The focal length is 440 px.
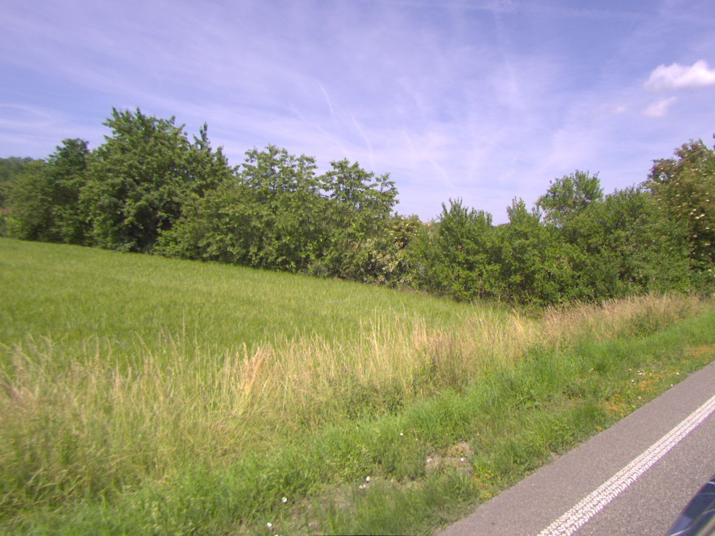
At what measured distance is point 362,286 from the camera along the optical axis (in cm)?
1964

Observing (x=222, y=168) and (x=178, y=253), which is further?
(x=222, y=168)

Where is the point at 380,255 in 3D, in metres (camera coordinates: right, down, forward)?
(1.09, -0.57, 20.89)

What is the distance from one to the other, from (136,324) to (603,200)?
1816 cm

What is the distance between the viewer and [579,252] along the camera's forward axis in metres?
17.2

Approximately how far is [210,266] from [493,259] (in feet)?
46.0

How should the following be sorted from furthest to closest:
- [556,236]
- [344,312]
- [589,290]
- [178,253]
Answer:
1. [178,253]
2. [556,236]
3. [589,290]
4. [344,312]

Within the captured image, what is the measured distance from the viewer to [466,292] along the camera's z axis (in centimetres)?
1966

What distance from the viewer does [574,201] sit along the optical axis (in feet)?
65.9

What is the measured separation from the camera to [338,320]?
39.4 feet

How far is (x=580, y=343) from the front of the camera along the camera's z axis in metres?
9.04

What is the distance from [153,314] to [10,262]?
49.2 ft

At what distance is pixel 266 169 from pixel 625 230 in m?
16.8

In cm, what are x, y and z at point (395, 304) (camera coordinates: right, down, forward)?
(143, 129, 1640)

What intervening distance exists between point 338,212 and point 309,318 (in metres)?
12.1

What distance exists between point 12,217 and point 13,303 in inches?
999

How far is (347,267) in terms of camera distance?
22.1 meters

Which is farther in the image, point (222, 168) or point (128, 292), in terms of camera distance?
point (222, 168)

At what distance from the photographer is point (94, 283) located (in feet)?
50.2

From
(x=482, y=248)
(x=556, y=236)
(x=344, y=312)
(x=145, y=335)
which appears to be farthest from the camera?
(x=482, y=248)

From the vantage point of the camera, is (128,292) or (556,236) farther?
(556,236)

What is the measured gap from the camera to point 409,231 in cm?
2849

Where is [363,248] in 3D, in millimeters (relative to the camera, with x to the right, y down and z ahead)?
(296, -940, 22438)
